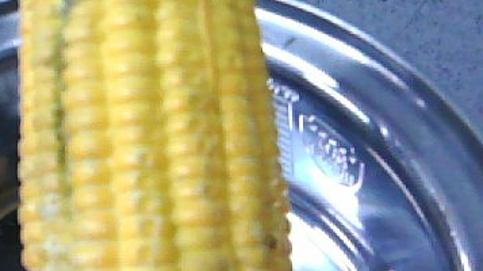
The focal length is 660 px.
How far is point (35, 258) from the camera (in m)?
0.097
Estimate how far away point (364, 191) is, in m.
0.191
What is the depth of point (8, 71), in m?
0.236
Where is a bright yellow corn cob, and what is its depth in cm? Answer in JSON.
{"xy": [152, 214], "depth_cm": 9.1}
